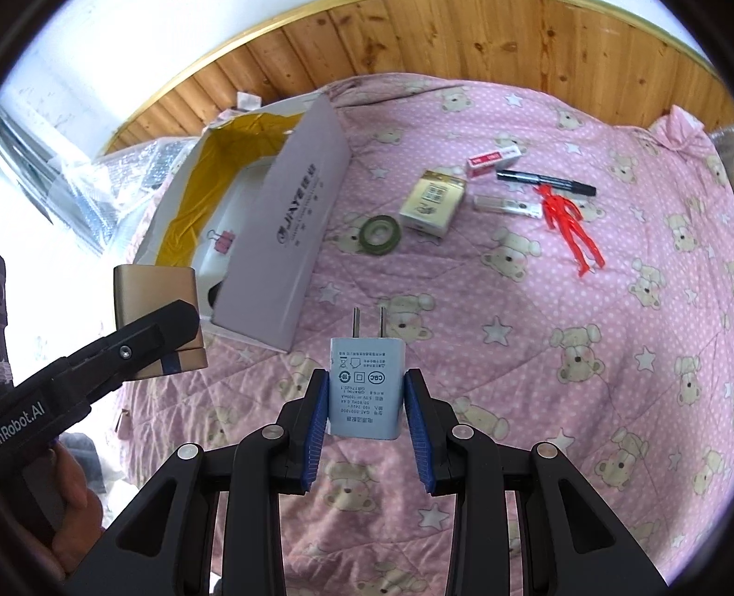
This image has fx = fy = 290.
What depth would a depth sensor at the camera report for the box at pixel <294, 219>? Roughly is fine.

29 cm

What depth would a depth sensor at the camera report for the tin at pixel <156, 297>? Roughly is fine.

10 cm

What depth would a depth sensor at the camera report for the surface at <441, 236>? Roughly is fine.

30 cm

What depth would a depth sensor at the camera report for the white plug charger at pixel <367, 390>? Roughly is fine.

11 cm

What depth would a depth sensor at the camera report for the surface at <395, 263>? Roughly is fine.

31 cm

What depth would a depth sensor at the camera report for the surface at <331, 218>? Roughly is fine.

36 cm

